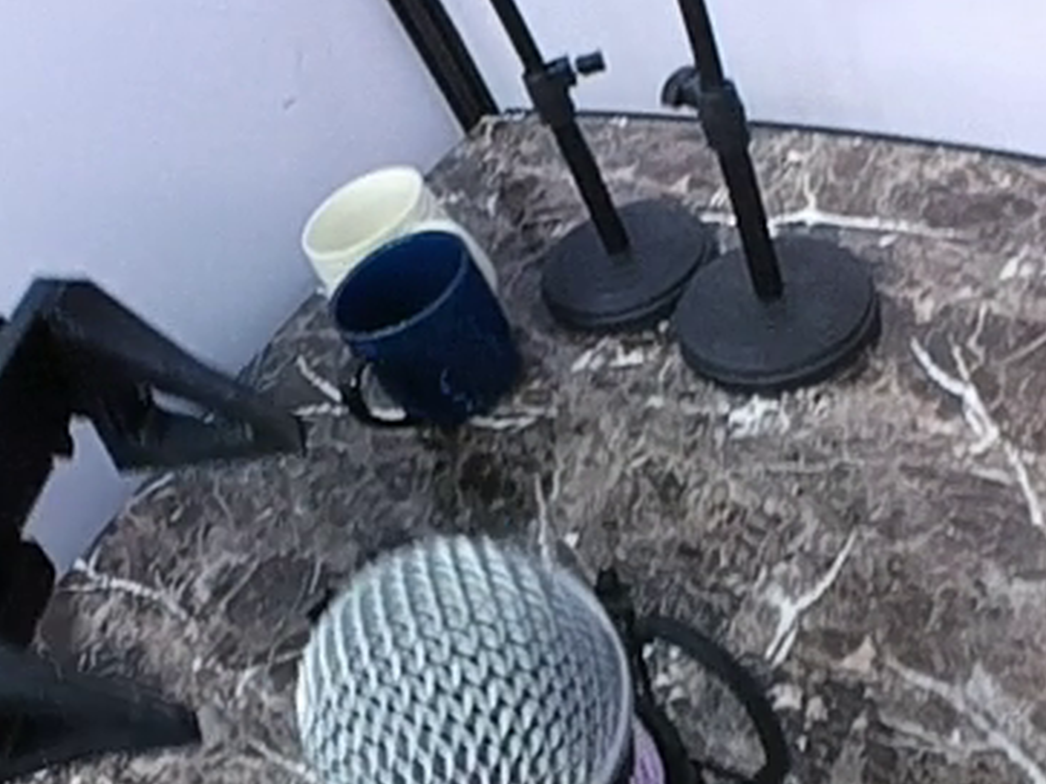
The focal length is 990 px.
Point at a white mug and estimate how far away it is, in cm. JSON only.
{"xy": [390, 203], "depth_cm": 64.0}
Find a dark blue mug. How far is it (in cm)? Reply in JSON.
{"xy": [442, 332], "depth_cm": 52.6}
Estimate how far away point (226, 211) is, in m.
0.739
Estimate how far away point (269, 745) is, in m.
0.500
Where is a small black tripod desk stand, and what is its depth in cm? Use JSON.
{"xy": [615, 275], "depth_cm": 56.9}
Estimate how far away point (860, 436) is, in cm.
44.1
